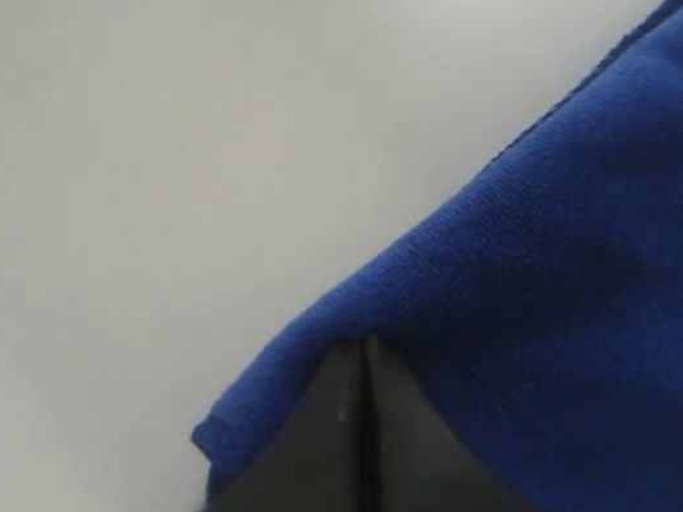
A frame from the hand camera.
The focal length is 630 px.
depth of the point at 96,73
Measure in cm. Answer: 16.3 cm
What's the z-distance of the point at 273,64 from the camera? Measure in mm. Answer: 162 mm
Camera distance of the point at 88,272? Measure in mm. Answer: 151 mm
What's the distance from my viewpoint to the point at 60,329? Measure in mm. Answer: 149 mm
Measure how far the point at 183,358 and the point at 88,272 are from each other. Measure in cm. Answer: 3.1 cm
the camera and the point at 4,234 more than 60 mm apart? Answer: Yes
